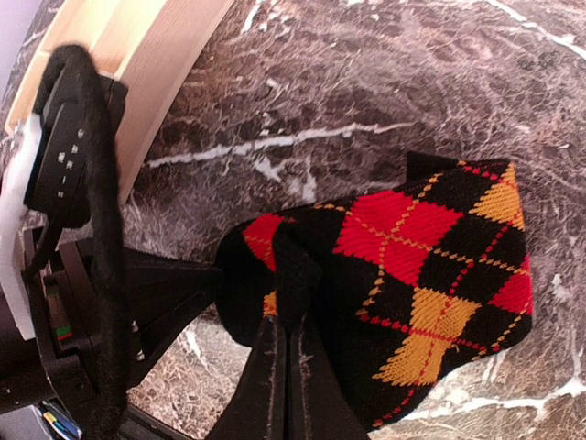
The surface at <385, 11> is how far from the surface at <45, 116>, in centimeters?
20 centimeters
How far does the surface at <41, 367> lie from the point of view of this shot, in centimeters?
9 centimeters
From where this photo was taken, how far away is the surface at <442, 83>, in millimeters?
155 millimeters
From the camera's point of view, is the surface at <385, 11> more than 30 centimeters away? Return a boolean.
False
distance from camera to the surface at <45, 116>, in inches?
3 inches
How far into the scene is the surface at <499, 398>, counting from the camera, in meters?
0.14 meters
